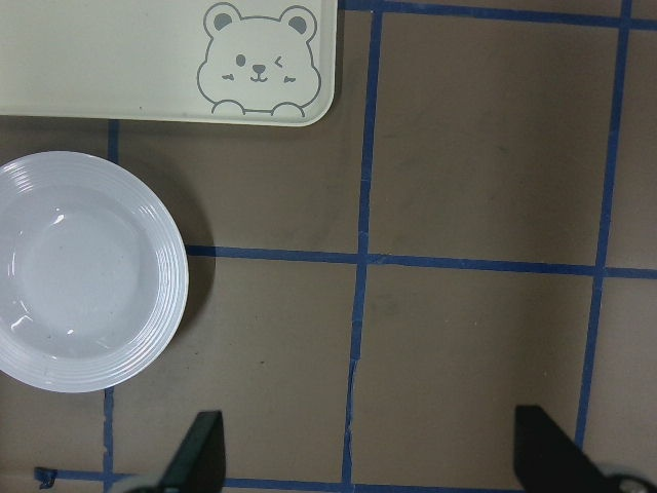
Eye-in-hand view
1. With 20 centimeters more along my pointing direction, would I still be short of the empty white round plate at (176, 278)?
yes
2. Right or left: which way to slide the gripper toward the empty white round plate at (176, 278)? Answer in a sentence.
In this image, the empty white round plate at (176, 278) sits on the gripper's left.
